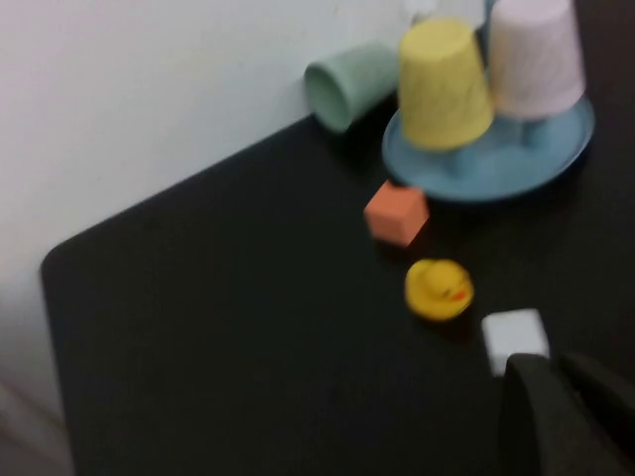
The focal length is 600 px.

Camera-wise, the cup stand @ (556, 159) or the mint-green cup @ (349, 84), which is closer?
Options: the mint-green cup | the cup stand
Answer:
the cup stand
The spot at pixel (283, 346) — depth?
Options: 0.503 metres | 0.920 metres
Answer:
0.503 metres
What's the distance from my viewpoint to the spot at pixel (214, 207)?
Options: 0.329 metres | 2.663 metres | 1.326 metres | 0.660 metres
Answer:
0.660 metres
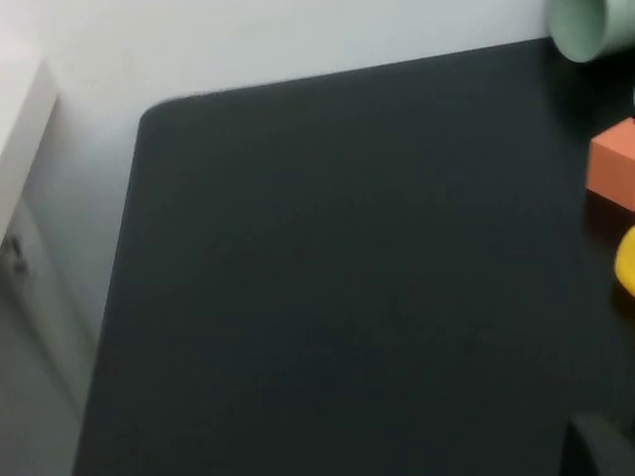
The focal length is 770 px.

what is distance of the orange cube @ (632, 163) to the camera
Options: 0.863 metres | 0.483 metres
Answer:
0.483 metres
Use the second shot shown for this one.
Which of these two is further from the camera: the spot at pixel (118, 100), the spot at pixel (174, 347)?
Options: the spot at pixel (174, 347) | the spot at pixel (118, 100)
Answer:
the spot at pixel (118, 100)
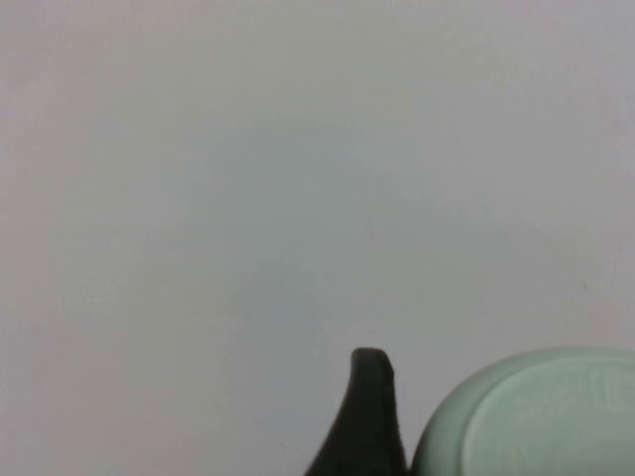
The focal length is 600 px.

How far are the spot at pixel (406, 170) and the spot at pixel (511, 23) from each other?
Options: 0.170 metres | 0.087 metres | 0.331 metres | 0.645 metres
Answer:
0.087 metres
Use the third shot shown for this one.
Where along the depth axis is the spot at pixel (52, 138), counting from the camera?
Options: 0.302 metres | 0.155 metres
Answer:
0.302 metres
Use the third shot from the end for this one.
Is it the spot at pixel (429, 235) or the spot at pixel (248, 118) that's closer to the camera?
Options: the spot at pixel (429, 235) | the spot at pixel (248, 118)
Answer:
the spot at pixel (429, 235)
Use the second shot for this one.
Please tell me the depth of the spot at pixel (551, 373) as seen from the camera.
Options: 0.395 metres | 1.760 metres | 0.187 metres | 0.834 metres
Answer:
0.395 metres
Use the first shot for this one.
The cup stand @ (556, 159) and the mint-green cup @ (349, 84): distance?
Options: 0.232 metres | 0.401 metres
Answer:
0.232 metres
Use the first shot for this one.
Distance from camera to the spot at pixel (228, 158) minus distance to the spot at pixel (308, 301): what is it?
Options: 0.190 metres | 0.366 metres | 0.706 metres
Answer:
0.190 metres
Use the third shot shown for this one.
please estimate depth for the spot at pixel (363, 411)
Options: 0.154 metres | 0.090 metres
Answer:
0.090 metres
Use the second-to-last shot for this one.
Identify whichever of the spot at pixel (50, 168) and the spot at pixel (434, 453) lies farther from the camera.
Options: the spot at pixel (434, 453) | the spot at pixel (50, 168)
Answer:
the spot at pixel (50, 168)
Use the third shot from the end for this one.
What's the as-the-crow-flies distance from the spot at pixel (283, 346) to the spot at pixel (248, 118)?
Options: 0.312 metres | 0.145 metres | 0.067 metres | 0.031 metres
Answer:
0.312 metres
